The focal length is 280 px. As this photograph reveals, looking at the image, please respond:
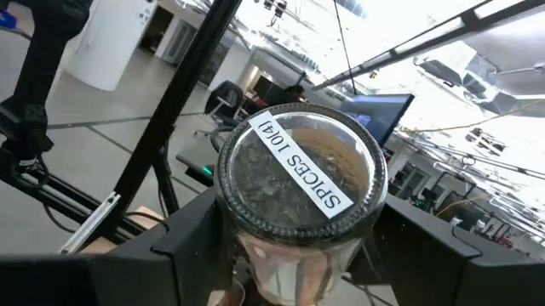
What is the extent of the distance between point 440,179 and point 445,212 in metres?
0.72

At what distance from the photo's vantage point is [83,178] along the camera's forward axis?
2.19 meters

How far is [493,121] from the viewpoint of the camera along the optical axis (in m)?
4.56

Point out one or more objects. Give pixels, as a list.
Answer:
- glass spice jar [298,182]

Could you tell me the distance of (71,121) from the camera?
9.497ft

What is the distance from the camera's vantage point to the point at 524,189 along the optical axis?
15.025 ft

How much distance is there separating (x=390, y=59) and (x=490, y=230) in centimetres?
367.9

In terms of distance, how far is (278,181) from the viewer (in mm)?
85

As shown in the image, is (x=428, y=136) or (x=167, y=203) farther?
(x=428, y=136)

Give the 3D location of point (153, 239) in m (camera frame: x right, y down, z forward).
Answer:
(-0.028, 0.020, 0.066)

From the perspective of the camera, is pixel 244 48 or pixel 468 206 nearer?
pixel 468 206

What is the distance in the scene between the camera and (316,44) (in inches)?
201.55

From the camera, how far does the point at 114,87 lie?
4181mm

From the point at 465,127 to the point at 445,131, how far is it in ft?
0.98

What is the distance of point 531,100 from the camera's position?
3.98 meters

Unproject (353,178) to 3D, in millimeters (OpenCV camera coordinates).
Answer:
(25, 7, 85)

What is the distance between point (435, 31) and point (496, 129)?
321.4 cm

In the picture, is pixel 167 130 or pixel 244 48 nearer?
pixel 167 130
